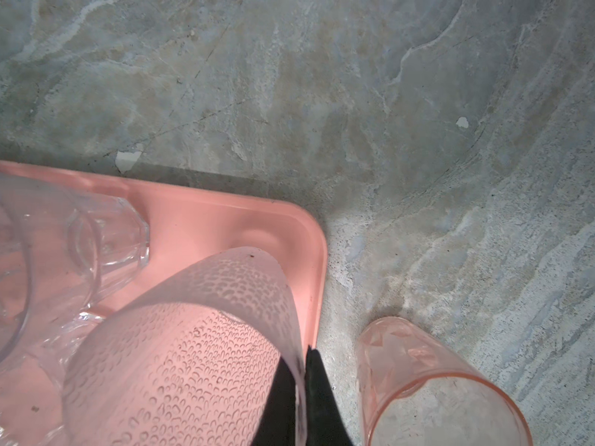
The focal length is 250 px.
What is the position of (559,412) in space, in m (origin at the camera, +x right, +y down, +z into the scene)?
(0.202, 0.137, 0.196)

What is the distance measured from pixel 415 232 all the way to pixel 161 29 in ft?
0.775

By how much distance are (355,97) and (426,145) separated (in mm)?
62

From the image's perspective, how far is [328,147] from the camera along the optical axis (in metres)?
0.187

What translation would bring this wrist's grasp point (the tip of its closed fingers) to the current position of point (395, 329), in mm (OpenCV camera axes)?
(64, 15, 70)

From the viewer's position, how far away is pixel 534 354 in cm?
19.4

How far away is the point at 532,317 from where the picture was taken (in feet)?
0.632

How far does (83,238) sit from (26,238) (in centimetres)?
2.5

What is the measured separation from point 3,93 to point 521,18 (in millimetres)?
387

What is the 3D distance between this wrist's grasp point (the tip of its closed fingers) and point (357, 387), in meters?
0.130

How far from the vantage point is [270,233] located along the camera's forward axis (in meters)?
0.187

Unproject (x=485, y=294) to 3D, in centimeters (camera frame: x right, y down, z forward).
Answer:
(14.2, 5.1, 19.2)

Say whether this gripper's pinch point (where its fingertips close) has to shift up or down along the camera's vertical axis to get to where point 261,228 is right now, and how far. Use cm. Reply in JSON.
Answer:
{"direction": "up", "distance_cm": 4.6}

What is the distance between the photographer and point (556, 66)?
18.3cm

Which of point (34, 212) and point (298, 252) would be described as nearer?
point (34, 212)

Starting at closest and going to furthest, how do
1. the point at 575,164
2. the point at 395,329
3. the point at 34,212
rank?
the point at 34,212
the point at 395,329
the point at 575,164

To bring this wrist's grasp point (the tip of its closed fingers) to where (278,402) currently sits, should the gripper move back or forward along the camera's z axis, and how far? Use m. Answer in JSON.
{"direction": "back", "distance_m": 0.027}

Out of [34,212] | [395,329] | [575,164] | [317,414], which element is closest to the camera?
[317,414]

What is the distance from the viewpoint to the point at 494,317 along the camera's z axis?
0.633ft

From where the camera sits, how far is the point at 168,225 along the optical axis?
0.187m

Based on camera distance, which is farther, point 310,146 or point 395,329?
point 310,146

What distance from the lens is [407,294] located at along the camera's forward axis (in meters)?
0.193

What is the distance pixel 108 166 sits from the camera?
7.41 inches

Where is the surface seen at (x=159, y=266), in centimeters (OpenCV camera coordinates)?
(-10.5, 3.1, 19.0)

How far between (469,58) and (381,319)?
0.190 m

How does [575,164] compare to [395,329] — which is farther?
[575,164]

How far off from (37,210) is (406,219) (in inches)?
8.34
